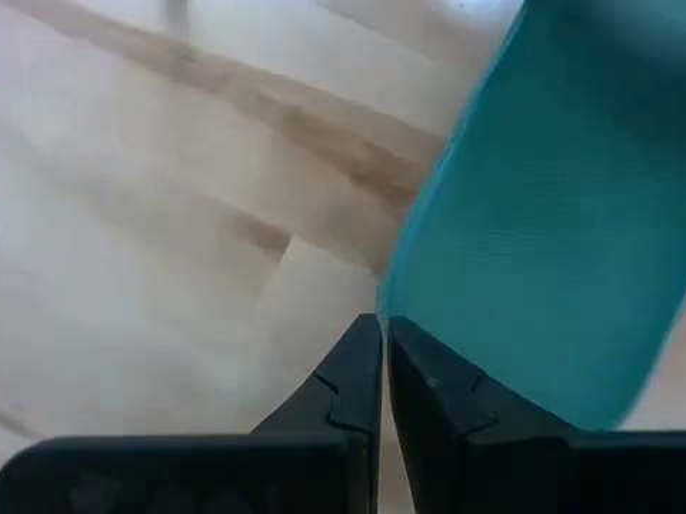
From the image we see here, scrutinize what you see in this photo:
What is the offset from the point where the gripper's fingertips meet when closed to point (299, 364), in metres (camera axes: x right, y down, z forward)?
(-0.025, 0.015, 0.036)

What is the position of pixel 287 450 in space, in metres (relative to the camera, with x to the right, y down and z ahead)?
(-0.004, 0.014, 0.035)

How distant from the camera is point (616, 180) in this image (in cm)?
16.4

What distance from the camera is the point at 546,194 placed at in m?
0.161

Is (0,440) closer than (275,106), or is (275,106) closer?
(0,440)

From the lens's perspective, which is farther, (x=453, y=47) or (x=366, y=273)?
(x=453, y=47)

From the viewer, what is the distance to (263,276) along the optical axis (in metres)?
0.151

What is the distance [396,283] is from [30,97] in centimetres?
14.1

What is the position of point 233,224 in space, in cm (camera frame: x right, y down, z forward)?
(-3.6, -1.1, 15.5)

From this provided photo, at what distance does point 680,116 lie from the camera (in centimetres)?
17.1

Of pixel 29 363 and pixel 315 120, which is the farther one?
pixel 315 120

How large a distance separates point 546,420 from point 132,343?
123mm

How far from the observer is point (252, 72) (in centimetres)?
17.0

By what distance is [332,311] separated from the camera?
0.150m

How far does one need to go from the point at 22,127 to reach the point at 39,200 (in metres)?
0.028

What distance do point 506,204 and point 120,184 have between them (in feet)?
0.427

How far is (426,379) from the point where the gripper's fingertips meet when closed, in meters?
0.036

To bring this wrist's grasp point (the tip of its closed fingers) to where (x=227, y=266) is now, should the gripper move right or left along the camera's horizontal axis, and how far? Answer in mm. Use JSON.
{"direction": "left", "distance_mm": 49}

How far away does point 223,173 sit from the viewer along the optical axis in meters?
0.159

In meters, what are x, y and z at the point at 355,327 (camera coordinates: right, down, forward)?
(0.003, 0.015, 0.098)

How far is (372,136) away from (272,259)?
0.188 feet

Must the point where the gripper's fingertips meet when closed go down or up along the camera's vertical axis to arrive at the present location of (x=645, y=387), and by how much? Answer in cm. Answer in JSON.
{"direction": "down", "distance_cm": 2.4}

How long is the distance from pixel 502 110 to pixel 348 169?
6.0 centimetres

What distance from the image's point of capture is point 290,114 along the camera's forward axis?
0.167m

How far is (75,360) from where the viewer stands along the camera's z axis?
0.140 meters
